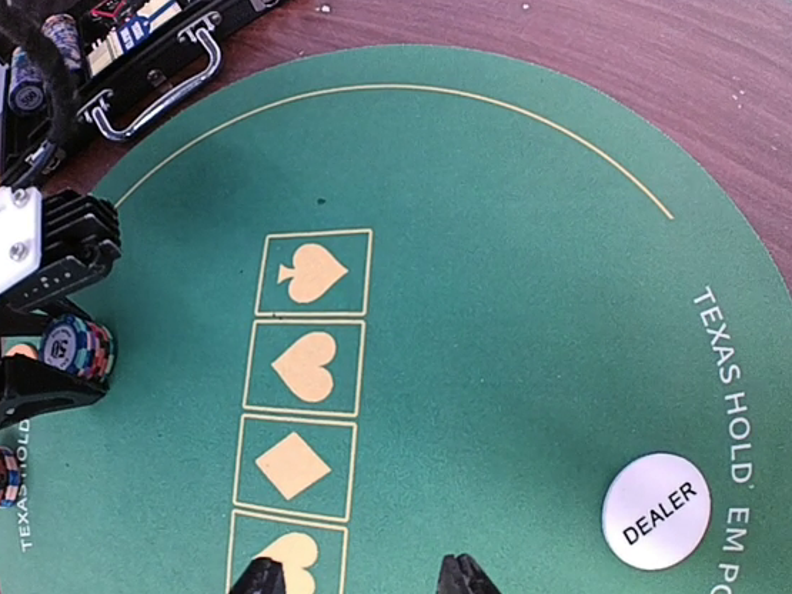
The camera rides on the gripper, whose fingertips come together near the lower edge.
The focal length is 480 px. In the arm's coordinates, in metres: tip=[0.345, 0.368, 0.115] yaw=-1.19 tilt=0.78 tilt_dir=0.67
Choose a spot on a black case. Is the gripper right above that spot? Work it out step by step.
Black case: at (193, 36)
Going straight down, the gripper lands at: (428, 531)
Gap right in the picture ≈ -0.134 m
Gap up in the picture ≈ 0.308 m
Picture right, in the arm's axes = (cos(yaw), sin(yaw)) = (cos(-1.19), sin(-1.19)) = (0.372, -0.928)
Picture up, in the arm's axes = (-sin(yaw), cos(yaw)) = (0.928, 0.372)
Move = gap right × picture right + gap up × picture up = -0.134 × (0.372, -0.928) + 0.308 × (0.928, 0.372) = (0.236, 0.239) m
Target = tip + move = (0.345, 0.368) + (0.236, 0.239) = (0.581, 0.607) m
Length of the move = √(0.236² + 0.239²) = 0.336 m
Lined up (within 0.02 m)? 0.336 ≥ 0.02, so no
